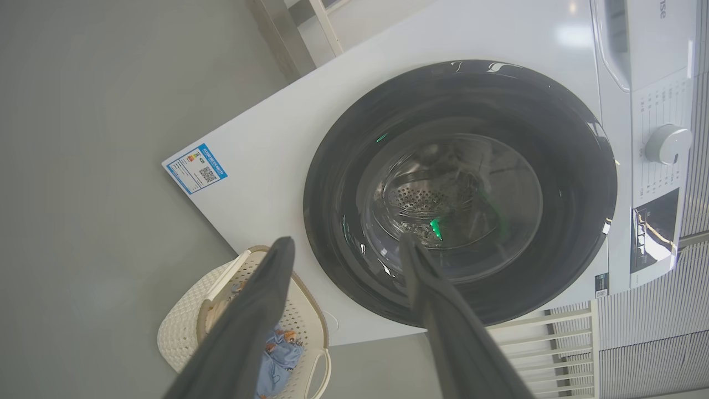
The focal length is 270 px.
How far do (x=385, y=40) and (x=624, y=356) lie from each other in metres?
2.90

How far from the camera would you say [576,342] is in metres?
1.81

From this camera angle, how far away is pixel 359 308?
0.64 metres

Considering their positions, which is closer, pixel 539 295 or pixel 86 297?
pixel 86 297

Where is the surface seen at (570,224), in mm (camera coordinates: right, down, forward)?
(339, 15, 421)

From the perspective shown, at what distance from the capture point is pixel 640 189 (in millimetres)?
412

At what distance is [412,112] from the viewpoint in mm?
381

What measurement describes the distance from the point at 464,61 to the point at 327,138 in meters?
0.21

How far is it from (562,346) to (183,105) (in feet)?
8.25

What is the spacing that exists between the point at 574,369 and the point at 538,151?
243.1cm

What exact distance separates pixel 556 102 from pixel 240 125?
0.46 meters

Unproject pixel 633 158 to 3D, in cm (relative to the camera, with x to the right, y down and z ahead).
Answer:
(41.8, -8.5, 39.0)

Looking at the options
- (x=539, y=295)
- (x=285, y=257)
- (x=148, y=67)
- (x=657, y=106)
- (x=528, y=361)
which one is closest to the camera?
(x=285, y=257)

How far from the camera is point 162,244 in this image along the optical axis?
0.49 m

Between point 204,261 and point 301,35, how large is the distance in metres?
1.12

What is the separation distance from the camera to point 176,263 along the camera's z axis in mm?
501

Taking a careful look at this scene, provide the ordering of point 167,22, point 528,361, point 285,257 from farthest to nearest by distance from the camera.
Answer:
1. point 528,361
2. point 167,22
3. point 285,257

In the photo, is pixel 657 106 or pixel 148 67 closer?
pixel 657 106

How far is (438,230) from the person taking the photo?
0.55 metres

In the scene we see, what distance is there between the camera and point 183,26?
709mm

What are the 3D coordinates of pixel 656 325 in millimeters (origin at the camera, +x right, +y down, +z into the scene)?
(2101, 772, 1779)

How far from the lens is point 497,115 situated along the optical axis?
0.37m
